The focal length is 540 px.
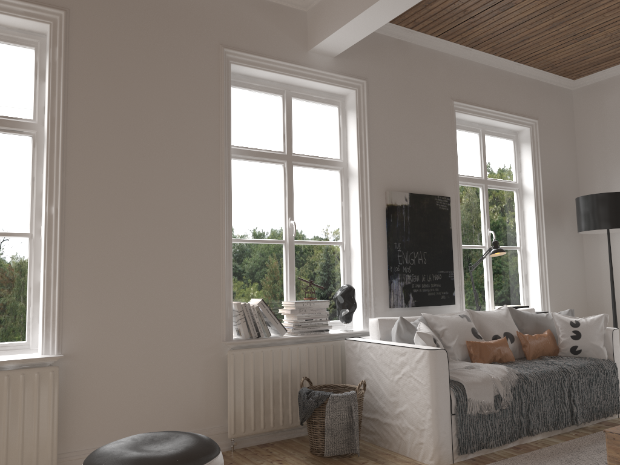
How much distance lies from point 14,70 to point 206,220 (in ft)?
4.55

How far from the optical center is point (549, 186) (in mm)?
5374

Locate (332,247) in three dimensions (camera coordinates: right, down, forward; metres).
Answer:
(0.17, 0.11, 4.15)

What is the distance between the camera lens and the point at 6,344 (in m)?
2.93

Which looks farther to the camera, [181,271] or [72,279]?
[181,271]

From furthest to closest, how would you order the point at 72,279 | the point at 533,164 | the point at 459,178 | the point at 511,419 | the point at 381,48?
1. the point at 533,164
2. the point at 459,178
3. the point at 381,48
4. the point at 511,419
5. the point at 72,279

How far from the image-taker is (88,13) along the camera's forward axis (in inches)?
124

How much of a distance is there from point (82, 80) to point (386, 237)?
2.38 metres

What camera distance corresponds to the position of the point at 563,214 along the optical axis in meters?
5.46

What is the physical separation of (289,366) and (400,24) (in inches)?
111

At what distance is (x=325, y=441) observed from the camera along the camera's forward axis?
3.06m

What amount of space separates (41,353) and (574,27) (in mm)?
4618

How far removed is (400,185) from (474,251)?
1.21 meters

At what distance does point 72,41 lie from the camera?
3.08 meters

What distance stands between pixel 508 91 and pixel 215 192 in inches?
127

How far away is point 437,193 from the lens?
4527mm

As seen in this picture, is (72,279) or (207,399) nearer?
(72,279)

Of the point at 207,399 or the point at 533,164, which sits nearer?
the point at 207,399

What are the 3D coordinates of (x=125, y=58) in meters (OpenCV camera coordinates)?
(-1.11, -1.05, 3.23)

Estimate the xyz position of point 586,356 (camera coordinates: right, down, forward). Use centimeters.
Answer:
(204, 92, 397)

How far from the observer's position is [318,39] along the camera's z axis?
383cm

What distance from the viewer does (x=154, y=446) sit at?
6.67 feet

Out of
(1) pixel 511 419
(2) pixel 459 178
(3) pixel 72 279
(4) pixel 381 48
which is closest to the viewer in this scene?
(3) pixel 72 279
